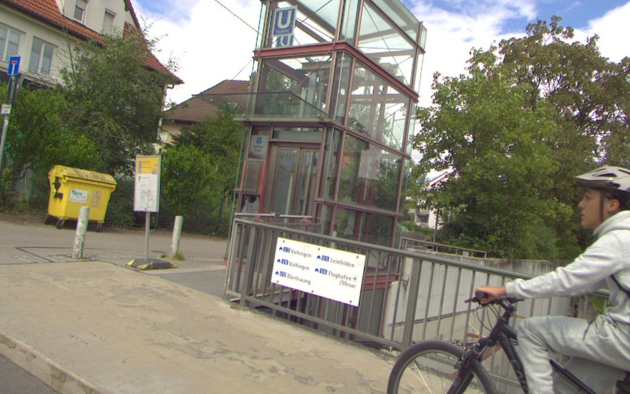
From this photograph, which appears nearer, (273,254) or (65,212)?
(273,254)

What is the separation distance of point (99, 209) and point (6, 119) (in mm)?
2998

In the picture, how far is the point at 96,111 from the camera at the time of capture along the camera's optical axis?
14774mm

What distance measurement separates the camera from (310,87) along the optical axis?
9253 mm

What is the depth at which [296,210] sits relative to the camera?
7737 mm

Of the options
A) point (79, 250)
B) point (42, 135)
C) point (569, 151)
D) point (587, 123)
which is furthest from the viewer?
point (587, 123)

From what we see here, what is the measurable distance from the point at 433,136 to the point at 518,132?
9.73 feet

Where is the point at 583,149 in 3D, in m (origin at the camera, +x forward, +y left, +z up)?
(27.57, -16.22, 2.78)

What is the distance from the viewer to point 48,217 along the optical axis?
1206cm

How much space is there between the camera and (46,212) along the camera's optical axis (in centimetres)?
1357

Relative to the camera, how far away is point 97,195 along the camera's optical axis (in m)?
12.0

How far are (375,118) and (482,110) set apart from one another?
28.4 ft

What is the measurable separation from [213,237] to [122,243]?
5.75m

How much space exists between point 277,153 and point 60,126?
32.5 feet

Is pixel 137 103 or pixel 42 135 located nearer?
pixel 42 135

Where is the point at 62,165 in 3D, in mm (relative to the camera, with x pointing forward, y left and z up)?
(12291, 6381, 757)

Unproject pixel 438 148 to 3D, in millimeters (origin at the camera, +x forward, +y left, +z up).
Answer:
(19324, -5147, 1956)

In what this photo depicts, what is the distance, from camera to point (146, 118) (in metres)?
14.7

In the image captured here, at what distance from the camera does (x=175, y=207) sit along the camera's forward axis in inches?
596

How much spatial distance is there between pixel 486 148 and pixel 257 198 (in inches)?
408

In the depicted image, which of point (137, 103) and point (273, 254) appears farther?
point (137, 103)

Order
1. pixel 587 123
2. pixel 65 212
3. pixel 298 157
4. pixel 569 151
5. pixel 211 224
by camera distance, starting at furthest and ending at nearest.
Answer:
pixel 587 123
pixel 569 151
pixel 211 224
pixel 65 212
pixel 298 157

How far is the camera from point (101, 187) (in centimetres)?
1206
